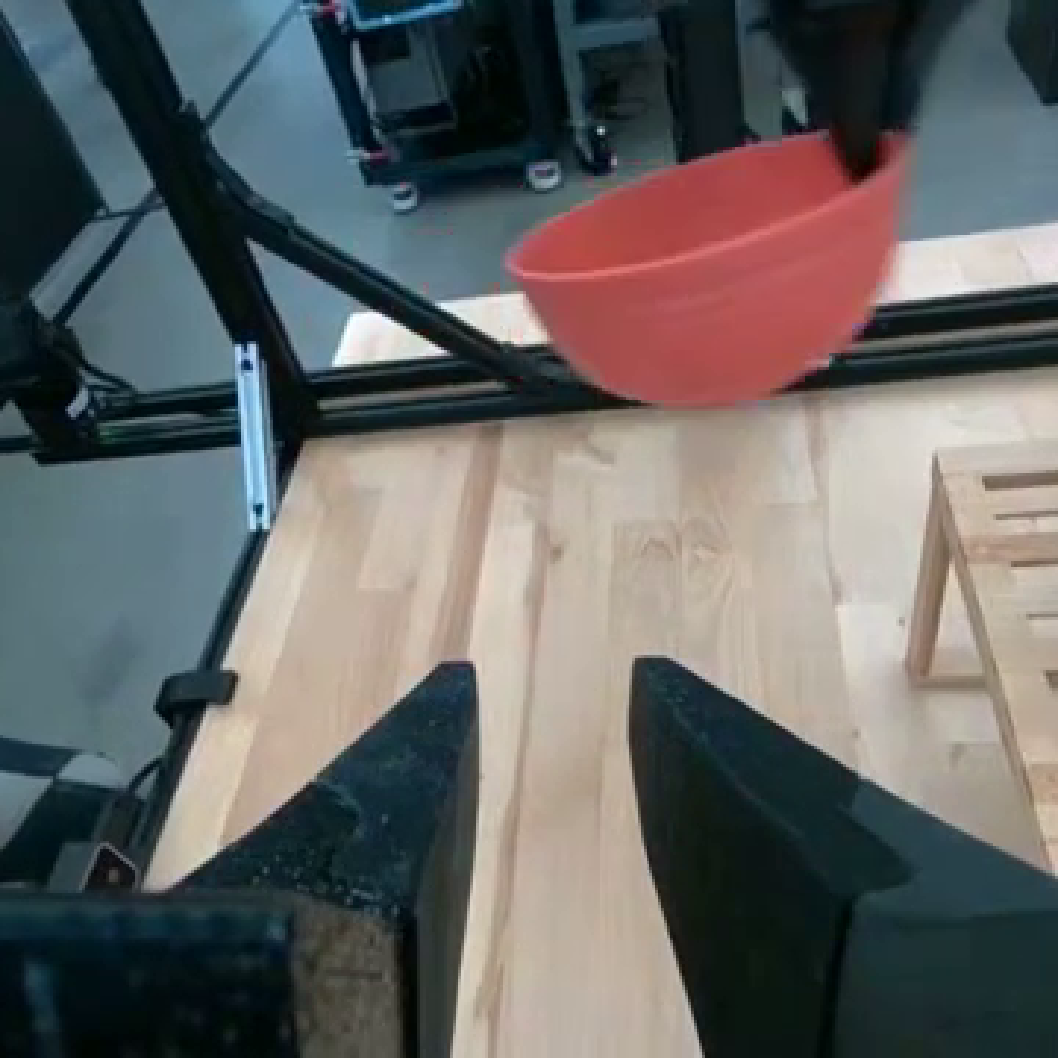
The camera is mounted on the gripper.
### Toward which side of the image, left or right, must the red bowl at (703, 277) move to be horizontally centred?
Left

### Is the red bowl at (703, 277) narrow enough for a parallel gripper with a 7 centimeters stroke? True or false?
False

